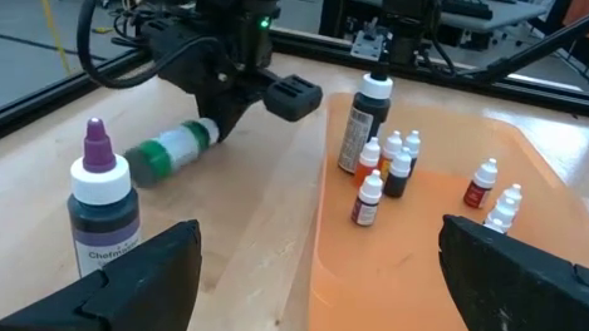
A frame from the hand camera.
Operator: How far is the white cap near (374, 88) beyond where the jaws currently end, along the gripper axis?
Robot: 10.3 in
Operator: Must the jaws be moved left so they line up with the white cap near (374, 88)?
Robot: no
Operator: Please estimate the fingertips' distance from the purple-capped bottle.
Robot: 5.3 in
